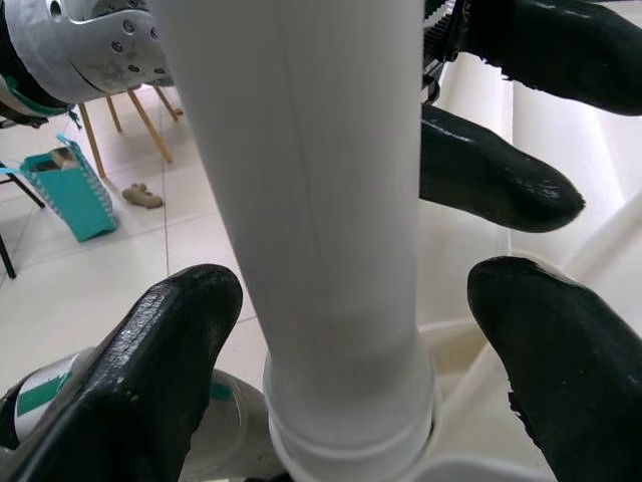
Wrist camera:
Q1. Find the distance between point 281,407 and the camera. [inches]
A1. about 4.3 in

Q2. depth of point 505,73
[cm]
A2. about 14.1 cm

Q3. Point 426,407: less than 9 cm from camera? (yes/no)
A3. no

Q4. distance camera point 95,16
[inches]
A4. about 6.6 in

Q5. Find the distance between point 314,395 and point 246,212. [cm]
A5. about 5.3 cm

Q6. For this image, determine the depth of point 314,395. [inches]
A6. about 3.9 in

